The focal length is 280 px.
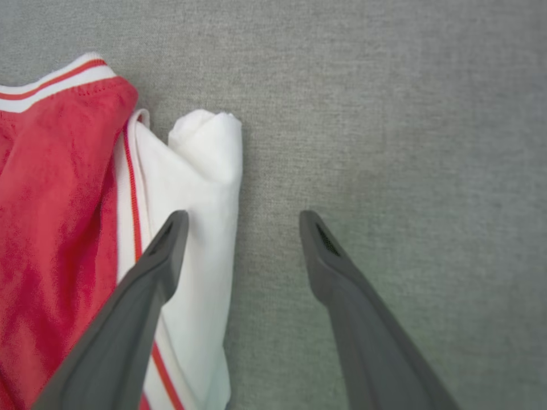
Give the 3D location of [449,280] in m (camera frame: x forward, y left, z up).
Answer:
(0.121, -0.071, -0.031)

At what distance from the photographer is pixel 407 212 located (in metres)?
0.125

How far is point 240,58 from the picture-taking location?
142 mm

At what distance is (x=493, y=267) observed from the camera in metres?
0.121

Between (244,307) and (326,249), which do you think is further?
(244,307)

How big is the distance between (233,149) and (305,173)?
0.035m

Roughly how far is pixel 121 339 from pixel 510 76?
0.179 m

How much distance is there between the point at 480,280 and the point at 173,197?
13.0 cm

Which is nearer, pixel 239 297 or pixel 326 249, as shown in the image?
pixel 326 249

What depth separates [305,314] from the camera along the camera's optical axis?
12.4cm

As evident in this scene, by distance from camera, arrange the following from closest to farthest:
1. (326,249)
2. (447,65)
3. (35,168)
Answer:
(326,249) < (35,168) < (447,65)

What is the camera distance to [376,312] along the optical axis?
0.240ft

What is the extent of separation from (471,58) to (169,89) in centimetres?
14.6

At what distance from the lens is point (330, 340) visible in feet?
0.402

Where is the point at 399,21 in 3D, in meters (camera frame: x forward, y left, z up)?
(0.139, -0.060, 0.089)

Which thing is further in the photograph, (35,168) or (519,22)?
(519,22)

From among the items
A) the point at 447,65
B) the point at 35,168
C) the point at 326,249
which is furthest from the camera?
the point at 447,65

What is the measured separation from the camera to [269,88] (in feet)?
0.453

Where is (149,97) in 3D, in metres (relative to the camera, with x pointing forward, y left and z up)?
(0.144, 0.068, 0.059)

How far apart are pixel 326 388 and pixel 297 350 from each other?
0.019 metres

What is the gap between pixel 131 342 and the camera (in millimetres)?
60

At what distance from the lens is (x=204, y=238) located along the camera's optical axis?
0.109m

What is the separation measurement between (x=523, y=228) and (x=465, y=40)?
0.087 m
